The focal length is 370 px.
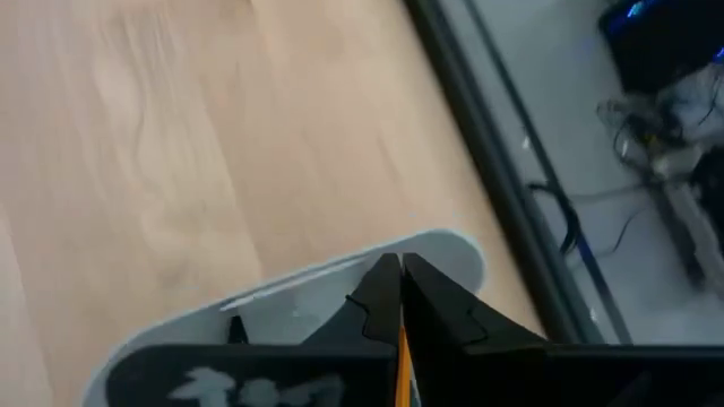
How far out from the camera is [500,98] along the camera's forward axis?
0.878ft

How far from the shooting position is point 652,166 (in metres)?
1.796

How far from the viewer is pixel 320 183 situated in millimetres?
213

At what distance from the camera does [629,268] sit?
62.86 inches

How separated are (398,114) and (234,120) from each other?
10.5 cm

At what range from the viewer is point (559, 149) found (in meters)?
1.575

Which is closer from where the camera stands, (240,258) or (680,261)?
(240,258)

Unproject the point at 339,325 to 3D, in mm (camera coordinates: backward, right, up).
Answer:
(-64, -4, -21)

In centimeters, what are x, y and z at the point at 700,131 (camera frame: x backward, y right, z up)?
(-182.2, 168.6, 37.0)

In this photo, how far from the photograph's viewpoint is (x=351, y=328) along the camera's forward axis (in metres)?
0.063

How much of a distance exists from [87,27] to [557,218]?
31.0cm

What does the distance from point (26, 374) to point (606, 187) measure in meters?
1.951

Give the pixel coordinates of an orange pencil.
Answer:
[401,362]

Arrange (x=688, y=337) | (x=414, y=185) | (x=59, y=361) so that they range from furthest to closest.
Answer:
1. (x=688, y=337)
2. (x=414, y=185)
3. (x=59, y=361)

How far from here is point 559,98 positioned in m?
1.651

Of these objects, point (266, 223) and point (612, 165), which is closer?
point (266, 223)

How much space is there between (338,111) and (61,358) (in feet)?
0.599

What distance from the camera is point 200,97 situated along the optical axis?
0.656 feet
